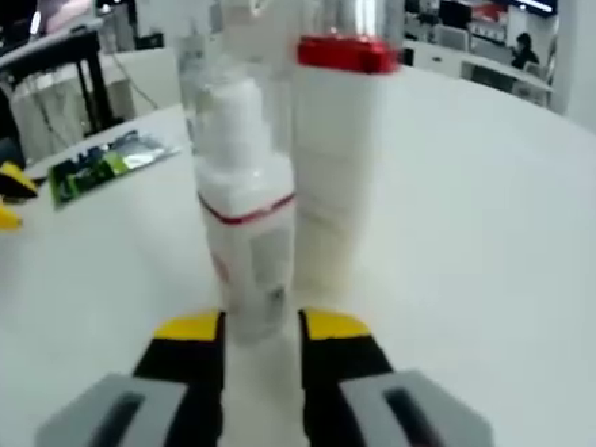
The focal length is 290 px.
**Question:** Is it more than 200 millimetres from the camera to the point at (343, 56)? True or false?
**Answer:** False

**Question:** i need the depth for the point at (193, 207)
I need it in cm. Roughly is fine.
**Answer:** Approximately 23 centimetres

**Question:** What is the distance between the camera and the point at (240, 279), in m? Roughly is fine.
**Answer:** Approximately 0.10 metres

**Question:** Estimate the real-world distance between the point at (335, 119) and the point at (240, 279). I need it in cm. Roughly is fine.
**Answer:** Approximately 7 centimetres

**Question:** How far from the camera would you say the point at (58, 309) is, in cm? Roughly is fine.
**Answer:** Approximately 14 centimetres

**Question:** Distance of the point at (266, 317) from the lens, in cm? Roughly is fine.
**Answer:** Approximately 13 centimetres

